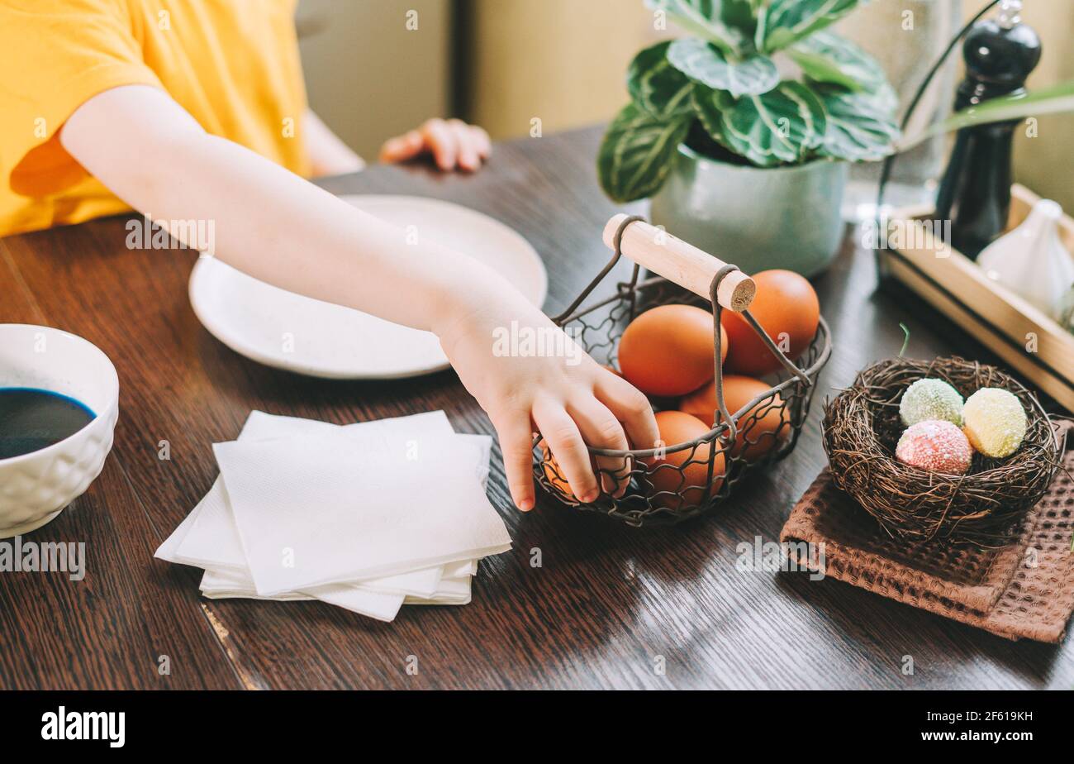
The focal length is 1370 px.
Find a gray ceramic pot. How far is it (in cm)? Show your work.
Position in the image: (755, 212)
Opposite edges: (652, 199), (841, 222)
Apparent size = sqrt((841 - 652)^2 + (222 - 199)^2) = 190 px
Actual size ≈ 11.2 cm
Depth = focal length * actual size / apparent size = 1370 * 11.2 / 190 = 80.8 cm
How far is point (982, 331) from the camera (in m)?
0.782
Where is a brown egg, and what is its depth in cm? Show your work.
Position in the image: (776, 320)
Opposite edges: (734, 372), (805, 279)
Apparent size = sqrt((805 - 734)^2 + (372 - 279)^2) = 117 px
Actual size ≈ 6.0 cm
Depth = focal length * actual size / apparent size = 1370 * 6.0 / 117 = 70.3 cm
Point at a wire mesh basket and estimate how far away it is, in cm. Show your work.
Position in the image: (729, 432)
Opposite edges: (669, 234), (688, 518)
Apparent size = sqrt((688 - 669)^2 + (518 - 234)^2) = 285 px
Actual size ≈ 13.7 cm
Depth = focal length * actual size / apparent size = 1370 * 13.7 / 285 = 65.9 cm
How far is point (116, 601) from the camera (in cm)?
62.6
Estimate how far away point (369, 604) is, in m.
0.623
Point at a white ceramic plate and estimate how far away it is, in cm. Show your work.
Position in the image: (344, 328)
Opposite edges: (216, 337), (535, 250)
Apparent size = sqrt((535 - 216)^2 + (337 - 250)^2) = 331 px
Actual size ≈ 19.4 cm
Depth = focal length * actual size / apparent size = 1370 * 19.4 / 331 = 80.3 cm
